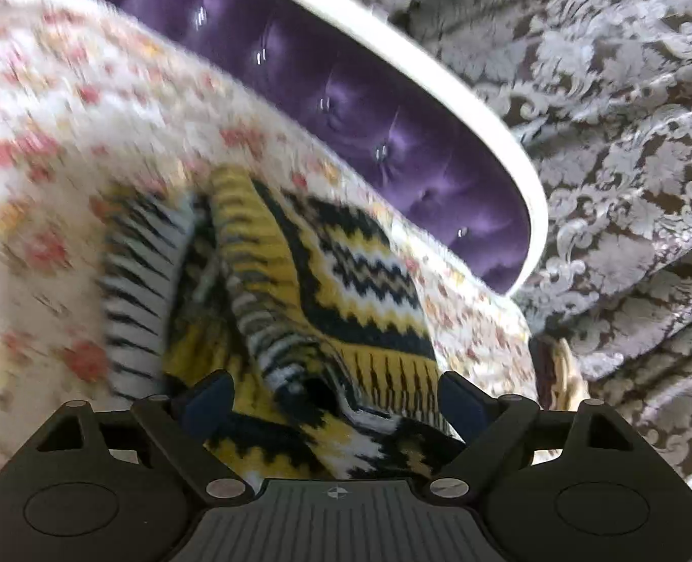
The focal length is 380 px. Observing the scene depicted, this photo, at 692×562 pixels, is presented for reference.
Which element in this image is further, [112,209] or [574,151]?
[574,151]

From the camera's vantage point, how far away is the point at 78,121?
0.214 meters

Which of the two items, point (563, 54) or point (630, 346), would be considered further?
point (630, 346)

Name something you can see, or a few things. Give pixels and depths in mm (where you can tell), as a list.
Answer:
- small knitted garment (356, 266)
- floral bedspread (36, 165): 175 mm

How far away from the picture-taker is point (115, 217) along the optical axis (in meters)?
0.201

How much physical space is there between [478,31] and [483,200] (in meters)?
0.223

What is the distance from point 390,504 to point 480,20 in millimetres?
467

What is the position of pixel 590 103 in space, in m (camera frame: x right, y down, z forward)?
(0.339, -0.248, 0.401)

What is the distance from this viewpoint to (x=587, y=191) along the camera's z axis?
0.495 meters

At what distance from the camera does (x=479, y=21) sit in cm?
34.2

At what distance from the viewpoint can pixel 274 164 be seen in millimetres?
363

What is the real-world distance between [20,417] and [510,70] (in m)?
0.539

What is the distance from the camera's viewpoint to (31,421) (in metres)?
0.116

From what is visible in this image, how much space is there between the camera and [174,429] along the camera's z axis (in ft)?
0.253

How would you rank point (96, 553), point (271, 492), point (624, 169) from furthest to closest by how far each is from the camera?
point (624, 169) > point (271, 492) > point (96, 553)

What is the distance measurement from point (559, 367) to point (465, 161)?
16.03 inches

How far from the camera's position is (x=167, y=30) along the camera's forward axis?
1.051 feet

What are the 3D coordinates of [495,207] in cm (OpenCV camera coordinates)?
(20.5, -10.2, 48.6)
